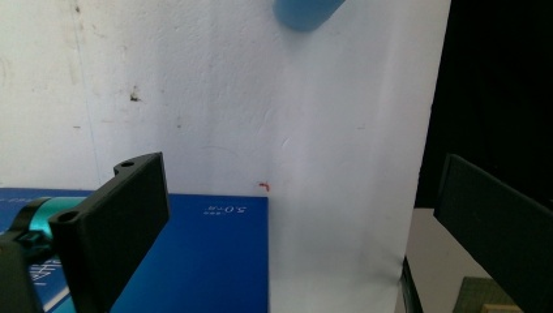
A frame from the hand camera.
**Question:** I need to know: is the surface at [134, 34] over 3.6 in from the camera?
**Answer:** yep

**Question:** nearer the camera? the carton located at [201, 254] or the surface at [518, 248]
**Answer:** That would be the surface at [518, 248].

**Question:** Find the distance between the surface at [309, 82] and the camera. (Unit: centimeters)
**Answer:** I'd estimate 24.0 cm.

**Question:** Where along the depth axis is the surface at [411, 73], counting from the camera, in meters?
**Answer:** Around 0.241 m.

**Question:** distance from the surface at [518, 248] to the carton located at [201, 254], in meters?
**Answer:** Looks like 0.159 m.

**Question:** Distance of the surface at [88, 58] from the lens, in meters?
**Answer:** I'd estimate 0.228 m.

